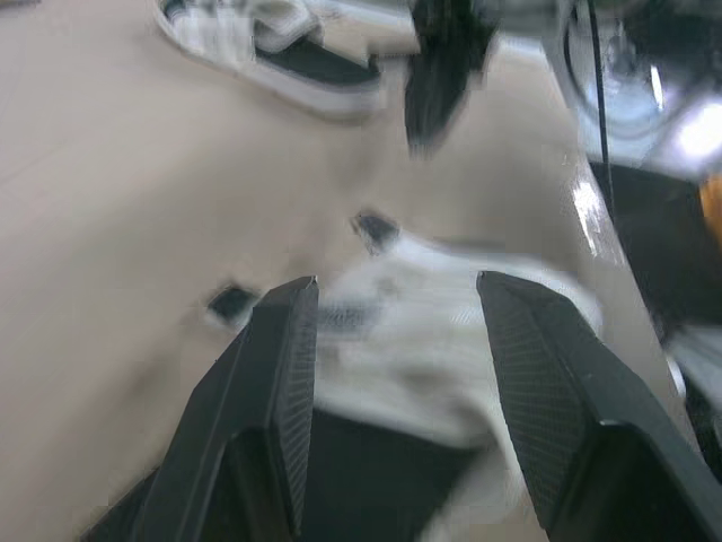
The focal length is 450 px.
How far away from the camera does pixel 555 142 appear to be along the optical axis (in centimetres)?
42.9

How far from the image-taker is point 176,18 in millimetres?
392

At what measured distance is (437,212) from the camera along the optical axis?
30.6 cm

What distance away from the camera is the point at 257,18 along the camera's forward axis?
0.365 metres

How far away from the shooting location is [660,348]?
24.3cm

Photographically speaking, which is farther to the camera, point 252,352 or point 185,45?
point 185,45

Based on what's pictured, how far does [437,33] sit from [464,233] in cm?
12.0

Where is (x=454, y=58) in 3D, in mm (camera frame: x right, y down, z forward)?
(53, -123, 258)

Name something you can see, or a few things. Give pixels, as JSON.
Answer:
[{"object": "white straps", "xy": [429, 329]}]

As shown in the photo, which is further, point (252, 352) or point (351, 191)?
point (351, 191)

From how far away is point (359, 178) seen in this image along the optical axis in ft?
1.076

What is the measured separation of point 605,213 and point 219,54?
34.3 centimetres

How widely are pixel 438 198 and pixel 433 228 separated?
40mm

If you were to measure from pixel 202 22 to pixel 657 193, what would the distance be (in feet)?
2.939

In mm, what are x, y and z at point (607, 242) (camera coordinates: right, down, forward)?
(175, -19, 316)

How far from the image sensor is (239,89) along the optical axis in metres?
0.426

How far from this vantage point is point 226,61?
1.218 ft

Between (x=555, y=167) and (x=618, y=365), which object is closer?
(x=618, y=365)
